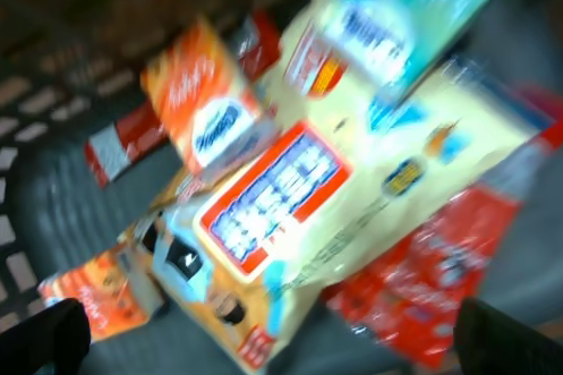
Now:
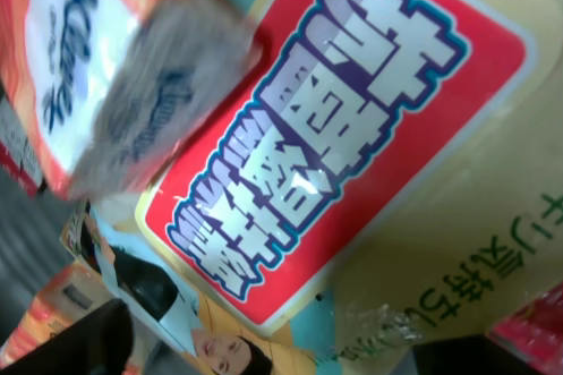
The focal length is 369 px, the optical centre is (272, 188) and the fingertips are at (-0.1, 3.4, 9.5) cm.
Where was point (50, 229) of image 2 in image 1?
[103, 211]
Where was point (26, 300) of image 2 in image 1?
[60, 259]
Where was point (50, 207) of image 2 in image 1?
[109, 197]
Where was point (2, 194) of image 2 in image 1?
[75, 183]
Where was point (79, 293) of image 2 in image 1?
[126, 260]
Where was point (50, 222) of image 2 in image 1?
[104, 206]
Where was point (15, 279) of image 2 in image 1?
[58, 242]
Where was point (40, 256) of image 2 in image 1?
[86, 228]
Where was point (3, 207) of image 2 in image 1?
[72, 192]
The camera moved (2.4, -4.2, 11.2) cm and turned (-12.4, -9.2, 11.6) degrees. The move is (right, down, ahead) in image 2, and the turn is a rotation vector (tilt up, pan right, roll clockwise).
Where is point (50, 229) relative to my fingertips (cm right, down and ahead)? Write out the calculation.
Match in image 1: (103, 211)
Lens distortion: small
Without the rotation = (103, 211) rotated by (12.4, 9.2, -11.6) degrees = (170, 158)
Parallax in x = 170 - 50 = 120 px
Pixels from centre = 170 - 272 = -102 px
Depth = (focal length · move right - pixels from centre · move ahead) / parallax = (369 · 2.4 - (-102) · 11.2) / 120 = (885.6 - (-1142.4)) / 120 = 2028 / 120 = 16.9 cm
Right of the camera = (x - centre x) · depth / focal length = (50 - 272) · 16.9 / 369 = -10.2 cm
Down from the camera = (y - centre y) · depth / focal length = (229 - 188) · 16.9 / 369 = 1.9 cm
Offset = (right, down, depth) - fingertips = (-10.2, 1.9, 16.9) - (-0.1, 3.4, 9.5) = (-10.1, -1.5, 7.4) cm
If I closed now, would that point be between the fingertips? no
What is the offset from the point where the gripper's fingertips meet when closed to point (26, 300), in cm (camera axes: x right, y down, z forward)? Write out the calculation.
Match in image 1: (60, 259)
Lens distortion: small
Without the rotation = (60, 259) rotated by (12.4, 9.2, -11.6) degrees = (146, 208)
Parallax in x = 146 - 26 = 120 px
Pixels from centre = 146 - 272 = -126 px
Depth = (focal length · move right - pixels from centre · move ahead) / parallax = (369 · 2.4 - (-126) · 11.2) / 120 = (885.6 - (-1411.2)) / 120 = 2296.8 / 120 = 19.1 cm
Right of the camera ≈ -12.9 cm
Down from the camera ≈ 5.9 cm
Offset = (right, down, depth) - fingertips = (-12.9, 5.9, 19.1) - (-0.1, 3.4, 9.5) = (-12.8, 2.5, 9.6) cm
If I closed now, would that point be between the fingertips? no
